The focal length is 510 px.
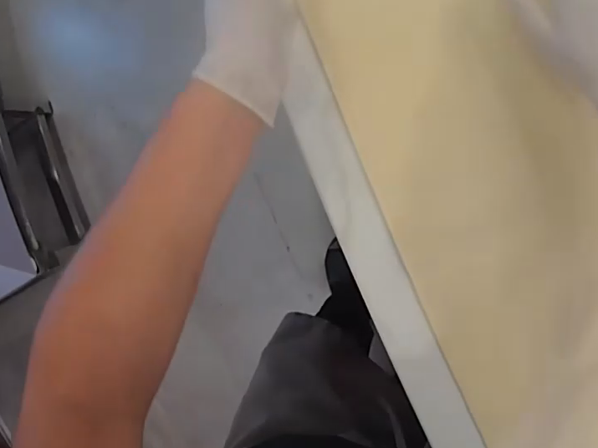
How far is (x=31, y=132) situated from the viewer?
1.31 m

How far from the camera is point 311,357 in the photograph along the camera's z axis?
27.51 inches

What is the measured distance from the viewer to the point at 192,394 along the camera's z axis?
1571 millimetres

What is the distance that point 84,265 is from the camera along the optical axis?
0.28m

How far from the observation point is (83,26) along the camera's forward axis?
136.2 centimetres

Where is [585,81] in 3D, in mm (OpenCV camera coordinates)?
(212, -111, 334)

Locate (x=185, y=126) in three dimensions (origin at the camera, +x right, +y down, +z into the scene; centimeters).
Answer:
(-7.1, -5.9, 30.5)

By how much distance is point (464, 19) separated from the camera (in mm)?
407

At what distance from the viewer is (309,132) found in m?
0.45

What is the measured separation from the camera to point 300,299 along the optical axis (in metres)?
1.53

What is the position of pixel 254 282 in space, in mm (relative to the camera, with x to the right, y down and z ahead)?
(-131, 167, 1484)

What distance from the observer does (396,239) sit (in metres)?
0.46

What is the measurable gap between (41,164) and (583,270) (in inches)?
54.39
